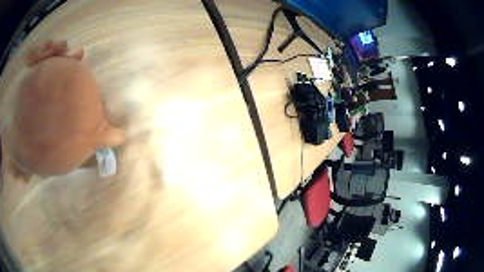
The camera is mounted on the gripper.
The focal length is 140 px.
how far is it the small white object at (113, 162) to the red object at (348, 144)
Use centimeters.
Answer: 221.9
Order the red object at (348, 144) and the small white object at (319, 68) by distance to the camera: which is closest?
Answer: small white object
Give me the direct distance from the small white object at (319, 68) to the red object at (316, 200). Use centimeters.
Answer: 91.4
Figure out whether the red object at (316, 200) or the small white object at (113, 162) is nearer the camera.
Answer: small white object
